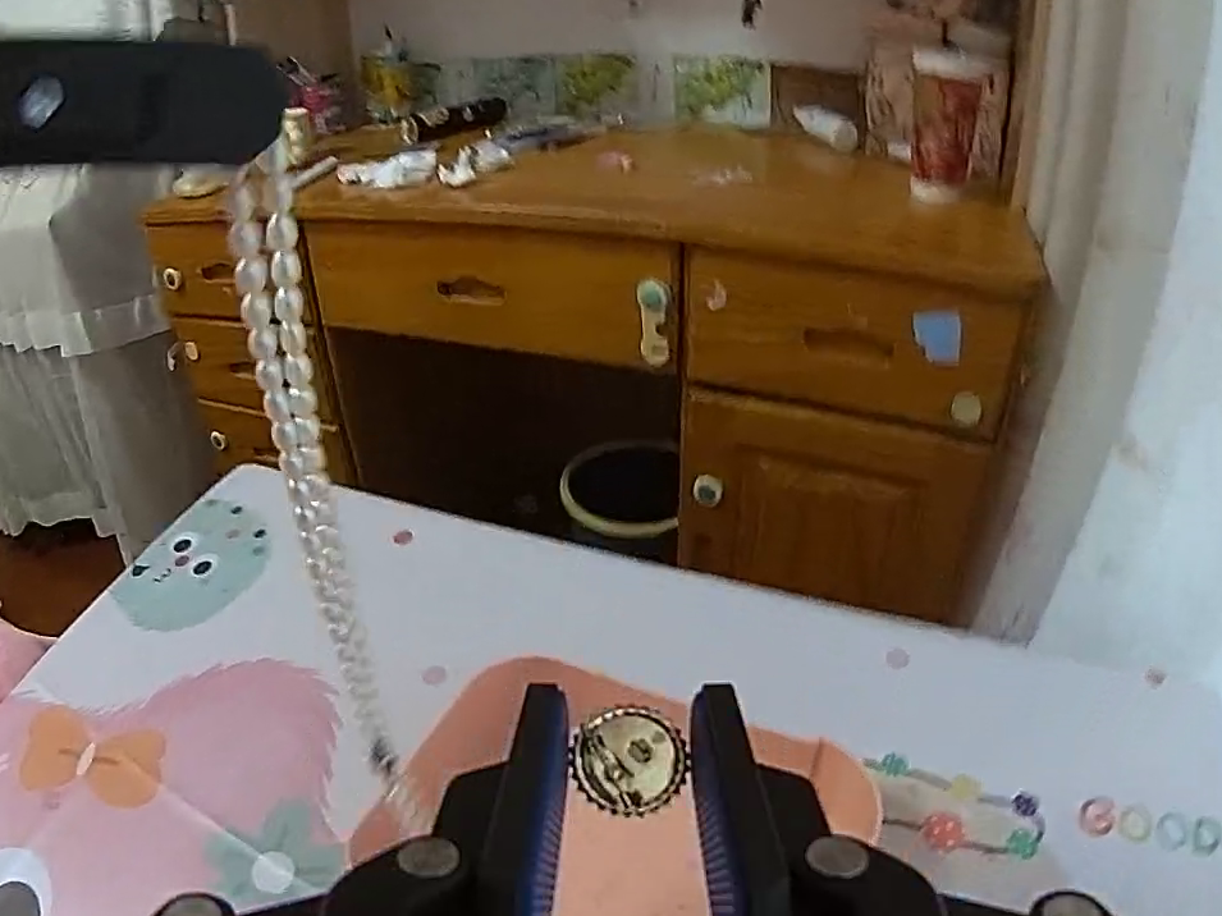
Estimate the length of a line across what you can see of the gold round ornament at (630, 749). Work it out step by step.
Actual span ≈ 2.0 cm
Opposite edges: (630, 706), (630, 818)
Span in pixels = 818 - 706 = 112 px
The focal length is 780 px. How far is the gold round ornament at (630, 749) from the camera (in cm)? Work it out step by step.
Depth = focal length * actual span / span in pixels = 780 * 2.0 / 112 = 13.9 cm
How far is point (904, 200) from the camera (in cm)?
79.3
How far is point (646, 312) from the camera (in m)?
0.782
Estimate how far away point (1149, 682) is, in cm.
35.2
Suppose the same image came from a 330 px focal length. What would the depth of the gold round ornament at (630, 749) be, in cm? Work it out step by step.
Depth = focal length * actual span / span in pixels = 330 * 2.0 / 112 = 5.9 cm
